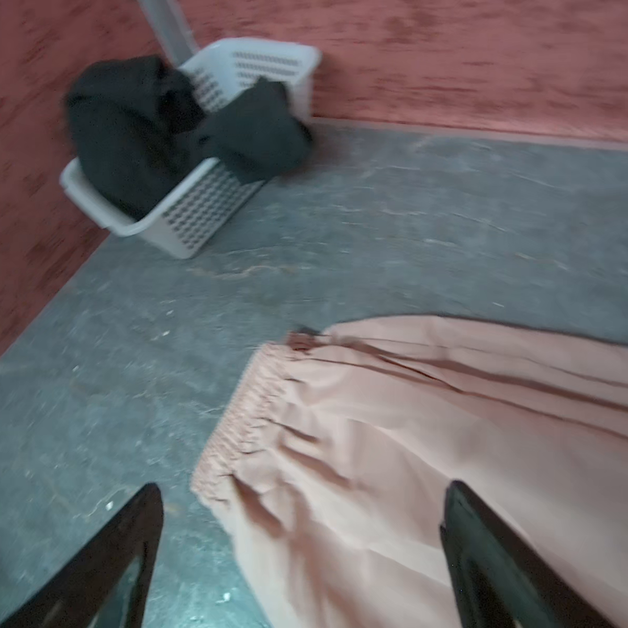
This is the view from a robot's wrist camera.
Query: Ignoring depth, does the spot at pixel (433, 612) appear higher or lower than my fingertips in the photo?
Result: lower
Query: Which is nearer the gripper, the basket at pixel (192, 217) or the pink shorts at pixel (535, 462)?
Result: pink shorts
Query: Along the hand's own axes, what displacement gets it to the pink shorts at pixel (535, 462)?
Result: 0.158 m to the right, 0.102 m down, 0.098 m forward
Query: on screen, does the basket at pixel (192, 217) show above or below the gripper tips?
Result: above
